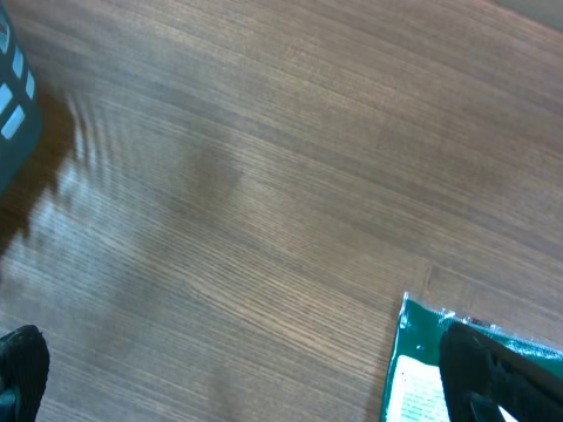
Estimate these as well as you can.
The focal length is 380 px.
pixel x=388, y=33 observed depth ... 359 millimeters.
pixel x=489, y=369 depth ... 80 millimeters.
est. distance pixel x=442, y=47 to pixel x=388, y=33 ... 52 millimeters.
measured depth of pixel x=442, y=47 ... 366 millimeters.
